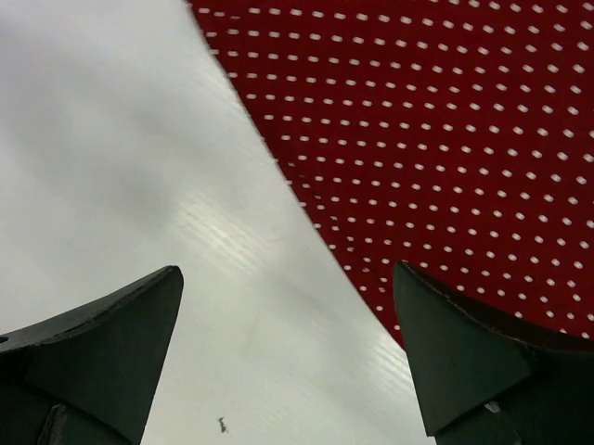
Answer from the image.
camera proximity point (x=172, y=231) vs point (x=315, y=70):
Point (x=315, y=70).
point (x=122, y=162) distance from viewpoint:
0.253 m.
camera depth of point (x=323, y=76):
0.221 m.
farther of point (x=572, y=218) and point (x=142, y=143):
Point (x=142, y=143).
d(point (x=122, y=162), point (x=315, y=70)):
0.145 m.
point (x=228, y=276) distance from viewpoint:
0.253 m.
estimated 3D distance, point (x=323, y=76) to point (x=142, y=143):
0.129 m.
